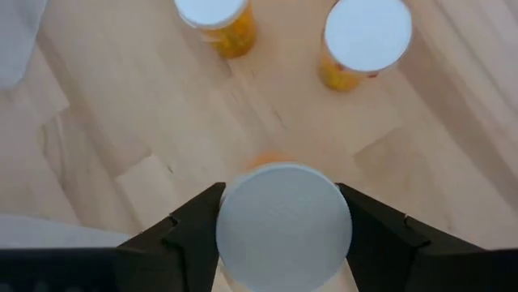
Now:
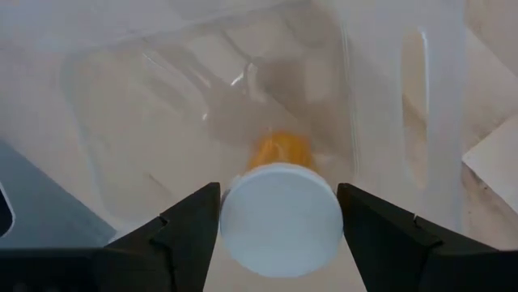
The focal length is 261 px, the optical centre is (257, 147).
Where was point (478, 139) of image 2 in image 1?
out of view
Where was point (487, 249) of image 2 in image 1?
on the gripper
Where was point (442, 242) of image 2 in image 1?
on the gripper
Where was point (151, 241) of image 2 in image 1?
on the gripper
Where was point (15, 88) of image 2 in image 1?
out of view
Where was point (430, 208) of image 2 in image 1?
out of view
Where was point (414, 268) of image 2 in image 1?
on the gripper
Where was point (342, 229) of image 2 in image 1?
on the gripper
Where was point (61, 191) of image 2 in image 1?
out of view
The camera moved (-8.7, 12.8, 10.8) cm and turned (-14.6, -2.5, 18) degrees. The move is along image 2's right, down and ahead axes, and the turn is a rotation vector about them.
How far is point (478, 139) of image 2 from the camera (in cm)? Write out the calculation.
Match in image 1: out of view, so can't triangulate
Depth ~ 15.7 cm
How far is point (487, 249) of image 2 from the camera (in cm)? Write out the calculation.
Match in image 1: it moves with the camera, so can't triangulate
Depth ~ 5.7 cm
